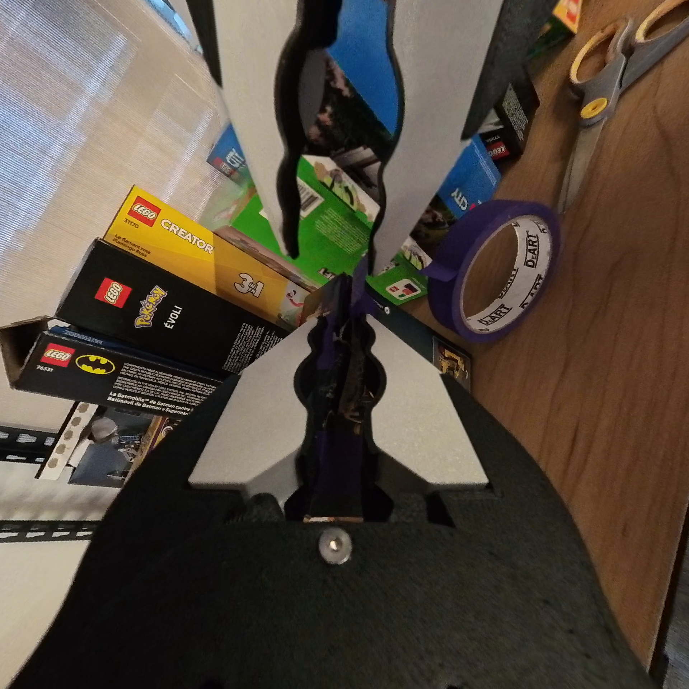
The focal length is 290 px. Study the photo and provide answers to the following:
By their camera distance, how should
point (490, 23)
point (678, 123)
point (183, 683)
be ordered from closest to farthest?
point (183, 683)
point (490, 23)
point (678, 123)

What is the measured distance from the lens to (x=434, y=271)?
0.613 feet

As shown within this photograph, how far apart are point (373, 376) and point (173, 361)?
256 mm

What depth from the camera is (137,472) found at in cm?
6.6

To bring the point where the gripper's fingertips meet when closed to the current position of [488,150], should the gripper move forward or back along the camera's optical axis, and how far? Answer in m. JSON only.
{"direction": "forward", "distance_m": 0.142}

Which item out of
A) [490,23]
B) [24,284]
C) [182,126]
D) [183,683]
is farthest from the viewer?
[182,126]

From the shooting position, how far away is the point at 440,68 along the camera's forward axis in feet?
0.25

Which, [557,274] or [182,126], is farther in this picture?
[182,126]

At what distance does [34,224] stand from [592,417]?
69.2 centimetres

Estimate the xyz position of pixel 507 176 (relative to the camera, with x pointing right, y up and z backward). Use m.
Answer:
(0.165, 0.170, -0.293)

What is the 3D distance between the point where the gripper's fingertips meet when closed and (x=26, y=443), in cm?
57.2

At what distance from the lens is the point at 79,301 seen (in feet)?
0.78

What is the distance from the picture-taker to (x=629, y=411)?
164 millimetres

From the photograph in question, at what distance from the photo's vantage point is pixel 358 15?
181 millimetres

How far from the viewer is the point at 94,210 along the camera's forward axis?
0.47 m

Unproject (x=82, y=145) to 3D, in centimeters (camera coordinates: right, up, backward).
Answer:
(-40.8, 31.0, -45.1)

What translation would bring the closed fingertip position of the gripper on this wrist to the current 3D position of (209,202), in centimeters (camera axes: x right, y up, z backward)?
(-19.8, 19.4, -27.2)

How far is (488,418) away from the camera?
0.260 feet

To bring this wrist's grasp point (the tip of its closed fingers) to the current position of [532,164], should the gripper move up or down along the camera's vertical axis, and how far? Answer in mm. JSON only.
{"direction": "up", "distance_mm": 158}

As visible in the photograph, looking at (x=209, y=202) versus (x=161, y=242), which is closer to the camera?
(x=161, y=242)

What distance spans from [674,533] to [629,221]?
0.19 meters

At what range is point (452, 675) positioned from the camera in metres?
0.04

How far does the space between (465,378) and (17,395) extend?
2.002 feet

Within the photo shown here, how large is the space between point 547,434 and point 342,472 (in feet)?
0.47

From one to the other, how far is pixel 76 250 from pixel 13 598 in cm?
55.3

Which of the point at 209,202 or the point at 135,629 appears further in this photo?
the point at 209,202

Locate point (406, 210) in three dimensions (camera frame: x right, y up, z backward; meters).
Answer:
(0.023, 0.049, -0.106)
